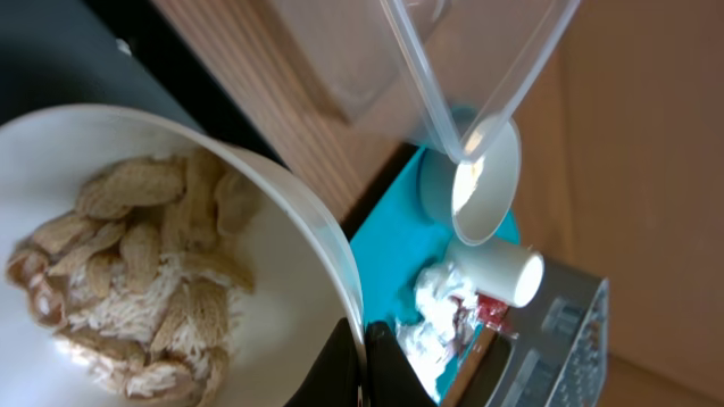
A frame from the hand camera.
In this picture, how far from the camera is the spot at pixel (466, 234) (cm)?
The spot at pixel (466, 234) appears at a camera distance of 36.3 cm.
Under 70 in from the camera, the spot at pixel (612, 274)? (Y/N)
Y
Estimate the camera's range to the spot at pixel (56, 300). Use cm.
The spot at pixel (56, 300) appears at a camera distance of 11.9 cm.
